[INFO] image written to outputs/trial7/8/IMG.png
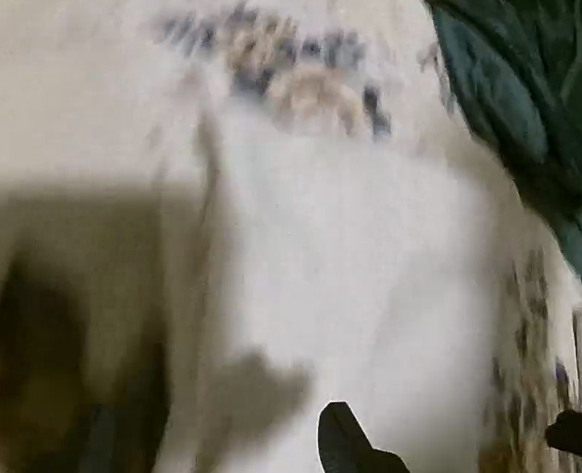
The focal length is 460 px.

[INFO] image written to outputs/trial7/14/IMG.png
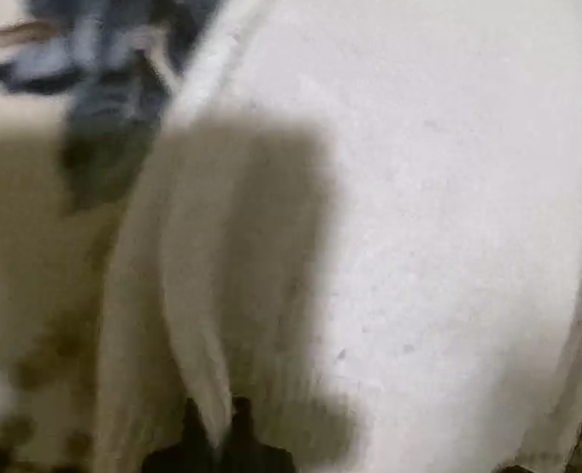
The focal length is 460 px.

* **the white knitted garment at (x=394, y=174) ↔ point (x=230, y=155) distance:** 6 cm
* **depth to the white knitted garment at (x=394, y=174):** 16 cm
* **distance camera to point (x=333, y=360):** 15 cm
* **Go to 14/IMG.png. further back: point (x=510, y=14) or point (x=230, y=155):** point (x=510, y=14)
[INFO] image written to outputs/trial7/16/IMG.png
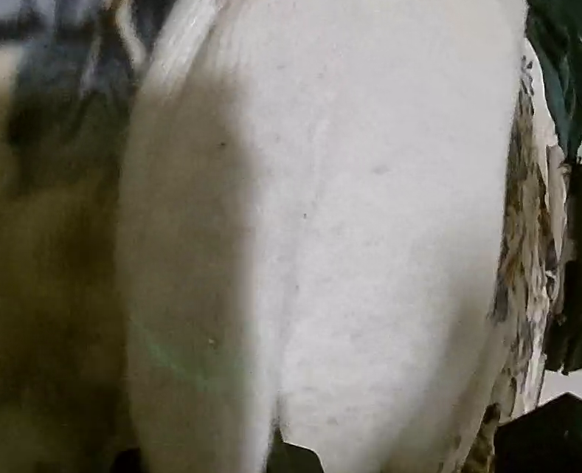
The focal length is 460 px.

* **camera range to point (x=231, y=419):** 9 cm
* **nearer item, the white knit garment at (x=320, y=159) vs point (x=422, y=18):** the white knit garment at (x=320, y=159)
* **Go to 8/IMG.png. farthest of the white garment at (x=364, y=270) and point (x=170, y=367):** the white garment at (x=364, y=270)
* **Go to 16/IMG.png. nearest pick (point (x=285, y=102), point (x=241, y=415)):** point (x=241, y=415)
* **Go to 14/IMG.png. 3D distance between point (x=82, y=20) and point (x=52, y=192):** 5 cm
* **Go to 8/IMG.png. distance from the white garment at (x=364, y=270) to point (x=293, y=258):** 6 cm
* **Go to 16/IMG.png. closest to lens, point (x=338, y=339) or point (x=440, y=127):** point (x=338, y=339)
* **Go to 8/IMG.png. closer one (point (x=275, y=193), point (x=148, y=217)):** point (x=148, y=217)
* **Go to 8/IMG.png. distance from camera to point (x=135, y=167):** 21 cm
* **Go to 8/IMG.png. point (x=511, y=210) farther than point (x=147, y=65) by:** 24 cm
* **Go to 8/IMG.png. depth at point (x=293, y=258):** 25 cm
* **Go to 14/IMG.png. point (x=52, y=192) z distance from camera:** 11 cm
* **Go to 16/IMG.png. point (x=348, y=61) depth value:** 15 cm
